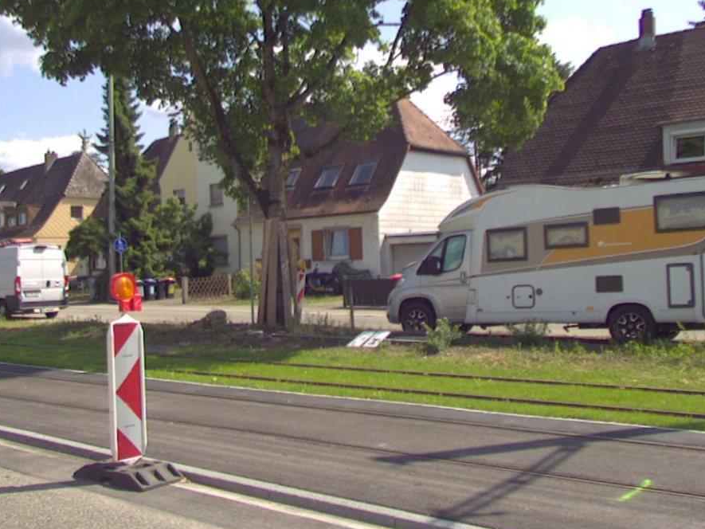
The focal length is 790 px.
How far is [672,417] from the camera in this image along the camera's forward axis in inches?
327

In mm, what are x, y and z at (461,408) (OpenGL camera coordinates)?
(1181, -1543, -8953)

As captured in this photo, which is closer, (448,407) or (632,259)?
(448,407)

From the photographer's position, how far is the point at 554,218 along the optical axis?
1450 centimetres

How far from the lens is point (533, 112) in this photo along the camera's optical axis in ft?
55.5

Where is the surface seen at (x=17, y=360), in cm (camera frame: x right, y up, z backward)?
(-625, -175, -1423)

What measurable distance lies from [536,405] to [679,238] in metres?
5.63

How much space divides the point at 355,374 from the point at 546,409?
3.76 meters

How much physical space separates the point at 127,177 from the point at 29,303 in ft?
37.7

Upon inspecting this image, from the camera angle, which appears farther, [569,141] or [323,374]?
[569,141]

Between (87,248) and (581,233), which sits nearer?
(581,233)

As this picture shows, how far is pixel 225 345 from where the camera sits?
15.9m

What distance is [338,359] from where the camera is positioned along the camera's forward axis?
1356 centimetres

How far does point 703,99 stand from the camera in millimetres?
28568

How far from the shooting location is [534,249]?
48.2 feet

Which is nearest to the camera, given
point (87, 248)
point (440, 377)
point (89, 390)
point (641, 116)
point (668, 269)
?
point (89, 390)

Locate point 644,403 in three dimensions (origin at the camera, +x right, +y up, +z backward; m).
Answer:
(3.18, -1.50, -9.17)

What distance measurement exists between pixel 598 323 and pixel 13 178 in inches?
2343

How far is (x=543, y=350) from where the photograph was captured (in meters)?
12.9

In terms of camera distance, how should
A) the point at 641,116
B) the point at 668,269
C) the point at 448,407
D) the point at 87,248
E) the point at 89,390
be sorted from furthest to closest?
the point at 87,248
the point at 641,116
the point at 668,269
the point at 89,390
the point at 448,407

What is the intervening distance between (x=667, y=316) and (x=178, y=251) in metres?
28.8

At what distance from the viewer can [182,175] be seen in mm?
41065

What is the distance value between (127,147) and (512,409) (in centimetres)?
3015
